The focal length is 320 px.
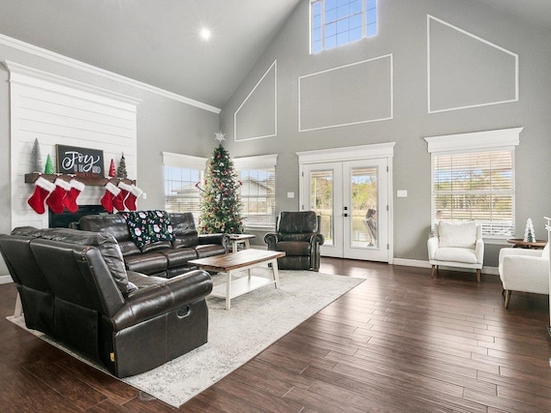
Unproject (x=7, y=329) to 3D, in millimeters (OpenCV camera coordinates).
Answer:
(-2581, 1184, 3112)

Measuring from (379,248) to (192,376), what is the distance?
16.1 ft

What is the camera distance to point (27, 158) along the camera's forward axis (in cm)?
505

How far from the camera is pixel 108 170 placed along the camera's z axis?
6078mm

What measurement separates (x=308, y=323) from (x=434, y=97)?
472 centimetres

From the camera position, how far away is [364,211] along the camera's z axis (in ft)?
21.5

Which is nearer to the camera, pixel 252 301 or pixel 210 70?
pixel 252 301

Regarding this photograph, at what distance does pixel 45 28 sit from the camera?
496 centimetres

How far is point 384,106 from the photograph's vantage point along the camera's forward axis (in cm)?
630

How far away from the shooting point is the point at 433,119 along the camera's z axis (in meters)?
5.79

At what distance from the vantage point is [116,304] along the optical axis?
7.05 ft

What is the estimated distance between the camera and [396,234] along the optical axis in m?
6.22

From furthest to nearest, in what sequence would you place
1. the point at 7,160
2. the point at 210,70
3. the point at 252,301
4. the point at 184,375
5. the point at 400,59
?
the point at 210,70, the point at 400,59, the point at 7,160, the point at 252,301, the point at 184,375

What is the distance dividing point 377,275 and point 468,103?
129 inches

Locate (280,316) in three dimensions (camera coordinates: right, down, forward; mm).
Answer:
(52, 1166, 3418)

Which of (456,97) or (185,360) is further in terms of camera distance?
(456,97)

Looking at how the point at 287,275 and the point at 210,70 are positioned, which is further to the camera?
the point at 210,70

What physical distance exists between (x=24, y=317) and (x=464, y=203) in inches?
248

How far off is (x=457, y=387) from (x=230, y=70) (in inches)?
297

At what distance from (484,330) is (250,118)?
666 cm

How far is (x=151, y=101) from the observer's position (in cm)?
704

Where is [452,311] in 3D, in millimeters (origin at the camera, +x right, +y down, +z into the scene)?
(1955, 1165, 3573)

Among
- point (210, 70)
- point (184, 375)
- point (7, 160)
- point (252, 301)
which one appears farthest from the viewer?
point (210, 70)
